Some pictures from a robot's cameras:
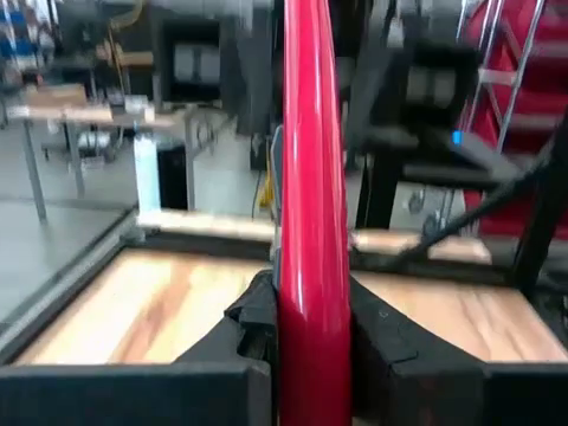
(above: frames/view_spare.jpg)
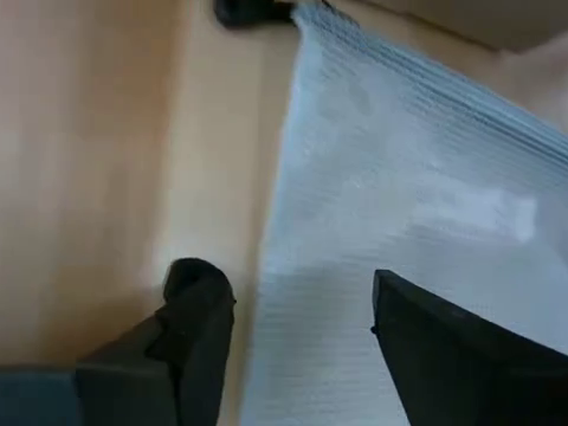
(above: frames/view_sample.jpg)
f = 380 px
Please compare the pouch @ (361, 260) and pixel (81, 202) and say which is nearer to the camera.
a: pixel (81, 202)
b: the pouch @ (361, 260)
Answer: a
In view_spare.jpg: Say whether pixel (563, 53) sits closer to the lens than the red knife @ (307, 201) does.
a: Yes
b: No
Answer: b
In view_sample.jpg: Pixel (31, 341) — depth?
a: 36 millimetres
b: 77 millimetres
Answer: b
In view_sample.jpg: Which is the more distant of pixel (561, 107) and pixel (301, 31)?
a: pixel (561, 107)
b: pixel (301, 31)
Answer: a
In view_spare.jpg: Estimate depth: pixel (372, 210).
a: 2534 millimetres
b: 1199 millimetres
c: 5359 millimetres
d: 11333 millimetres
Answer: b
